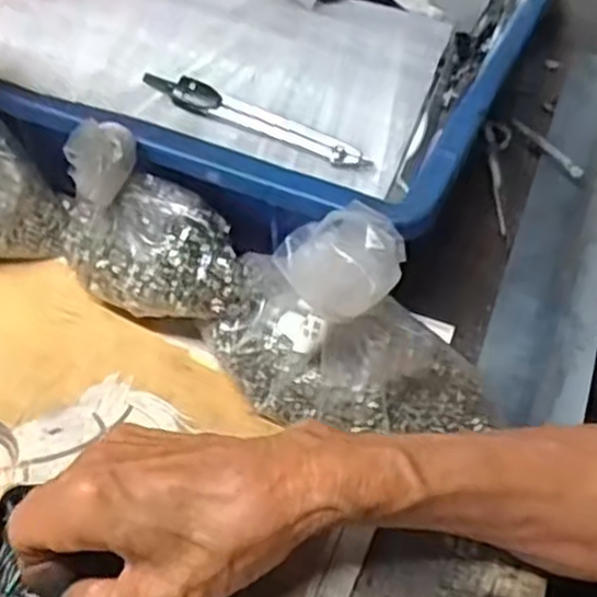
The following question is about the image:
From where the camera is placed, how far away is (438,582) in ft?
1.065

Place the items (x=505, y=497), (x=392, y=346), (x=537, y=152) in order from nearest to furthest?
(x=505, y=497) → (x=392, y=346) → (x=537, y=152)

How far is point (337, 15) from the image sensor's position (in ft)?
1.323

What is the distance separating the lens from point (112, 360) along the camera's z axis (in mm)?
391

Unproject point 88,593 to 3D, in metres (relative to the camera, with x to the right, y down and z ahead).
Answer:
(-0.075, 0.104, 0.277)

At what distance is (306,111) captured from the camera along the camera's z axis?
385 mm

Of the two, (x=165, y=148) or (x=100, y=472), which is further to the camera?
(x=165, y=148)

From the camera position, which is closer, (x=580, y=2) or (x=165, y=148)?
(x=165, y=148)

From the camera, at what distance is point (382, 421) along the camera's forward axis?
35.5 centimetres

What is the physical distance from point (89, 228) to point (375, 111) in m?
0.150

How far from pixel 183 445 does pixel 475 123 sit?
21.8cm

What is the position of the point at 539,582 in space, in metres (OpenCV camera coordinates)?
(0.098, 0.115, 0.325)

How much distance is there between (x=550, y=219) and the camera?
45.4 cm

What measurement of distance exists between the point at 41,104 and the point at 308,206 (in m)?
0.148

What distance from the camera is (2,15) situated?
1.392ft

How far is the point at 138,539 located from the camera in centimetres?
25.7

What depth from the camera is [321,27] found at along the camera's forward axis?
0.401 metres

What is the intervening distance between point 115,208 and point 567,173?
25.6 cm

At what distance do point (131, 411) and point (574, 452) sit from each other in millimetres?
196

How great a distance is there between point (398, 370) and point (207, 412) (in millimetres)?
92

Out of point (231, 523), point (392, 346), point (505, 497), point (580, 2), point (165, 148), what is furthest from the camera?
point (580, 2)

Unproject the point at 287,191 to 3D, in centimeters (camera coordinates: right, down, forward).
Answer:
(-0.5, -4.7, 35.7)

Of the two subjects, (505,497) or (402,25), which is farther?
(402,25)
